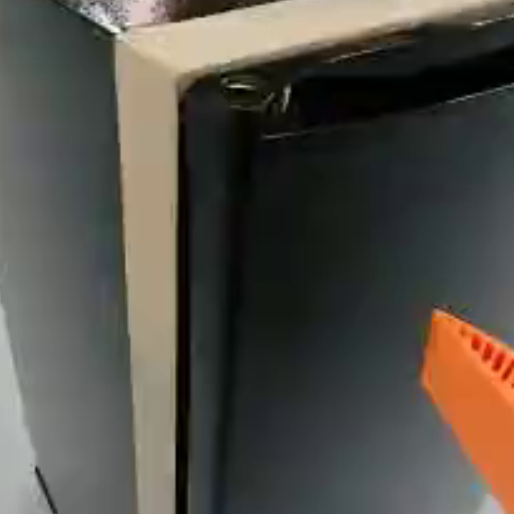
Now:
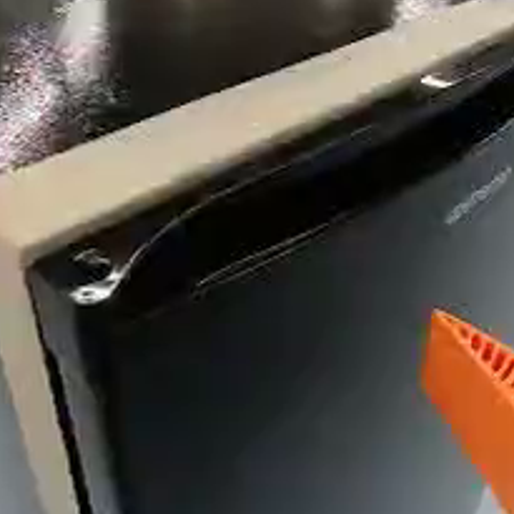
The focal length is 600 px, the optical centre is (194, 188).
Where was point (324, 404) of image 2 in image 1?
[399, 285]
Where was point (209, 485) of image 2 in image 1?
[296, 324]
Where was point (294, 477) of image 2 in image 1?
[361, 349]
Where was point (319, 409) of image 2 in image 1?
[394, 288]
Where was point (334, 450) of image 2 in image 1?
[398, 335]
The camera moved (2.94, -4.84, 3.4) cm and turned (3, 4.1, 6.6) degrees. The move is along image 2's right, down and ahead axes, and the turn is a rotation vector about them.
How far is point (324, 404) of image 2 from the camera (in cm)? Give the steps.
Match in image 1: (399, 285)
Lens distortion: small
Without the rotation = (399, 285) rotated by (-3, -4.1, -6.6) degrees = (365, 293)
Shift in y = 293 − 404 = -111 px
Pixels from centre = 293 − 188 = 105 px
Depth = (focal length × move down − pixels from centre × move ahead) / shift = (600 × (-4.84) − 105 × 3.4) / (-111) = (-2904 − 357) / (-111) = -3261 / (-111) = 29.4 cm
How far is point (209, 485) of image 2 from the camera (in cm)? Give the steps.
Match in image 1: (296, 324)
Lens distortion: small
Without the rotation = (296, 324) rotated by (-3, -4.1, -6.6) degrees = (270, 346)
Shift in y = 346 − 485 = -139 px
Pixels from centre = 346 − 188 = 158 px
Depth = (focal length × move down − pixels from centre × move ahead) / shift = (600 × (-4.84) − 158 × 3.4) / (-139) = (-2904 − 537.2) / (-139) = -3441.2 / (-139) = 24.8 cm
